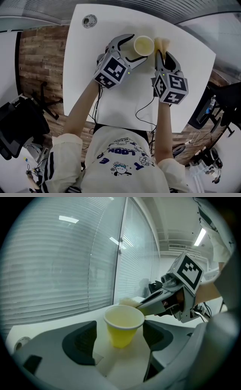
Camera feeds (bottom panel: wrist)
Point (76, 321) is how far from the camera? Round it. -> Approx. 0.14 metres
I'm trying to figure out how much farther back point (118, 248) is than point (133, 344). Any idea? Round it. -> Approx. 0.21 metres
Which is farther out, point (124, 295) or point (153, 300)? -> Point (124, 295)
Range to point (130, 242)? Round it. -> Approx. 0.39 metres
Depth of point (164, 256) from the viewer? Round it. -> Approx. 2.25 metres
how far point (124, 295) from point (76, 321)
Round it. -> Approx. 0.39 metres
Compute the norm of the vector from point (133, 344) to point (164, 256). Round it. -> Approx. 3.74 metres
